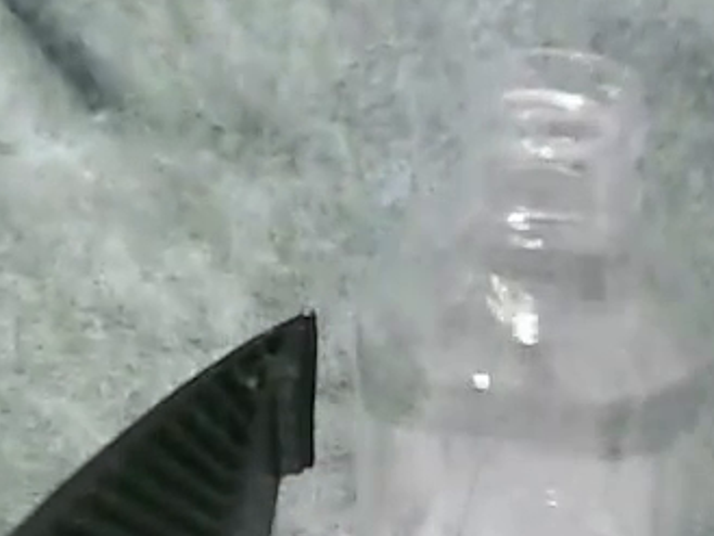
Q: How far off is the point at (83,237) from whoever took this picture (centimetres)?
A: 14.1cm
Q: The point at (702,322) — depth (centimetres)?
A: 13.6cm
Q: The point at (281,79) and the point at (289,521): which one is nearer to the camera?
A: the point at (281,79)
Q: Range to the point at (231,133) (centimetres)?
A: 12.9cm
Q: Taking depth into account, what's the distance between the point at (281,79) and the point at (378,113) (centimetres)?
A: 1.3cm
